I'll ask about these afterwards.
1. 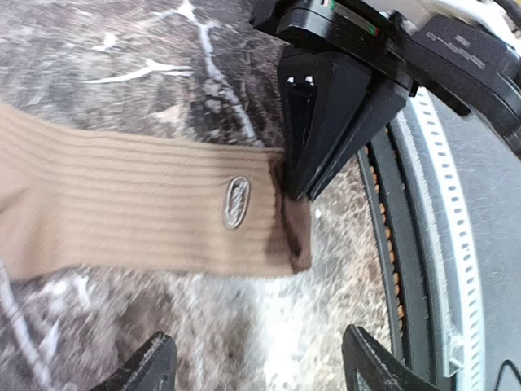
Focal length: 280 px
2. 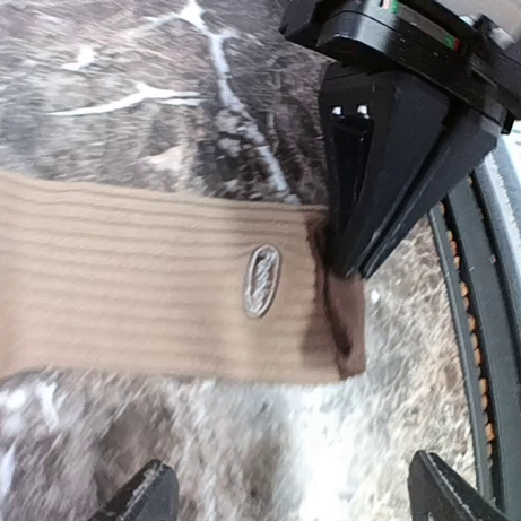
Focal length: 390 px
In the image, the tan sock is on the left.
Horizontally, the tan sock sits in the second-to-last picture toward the left.
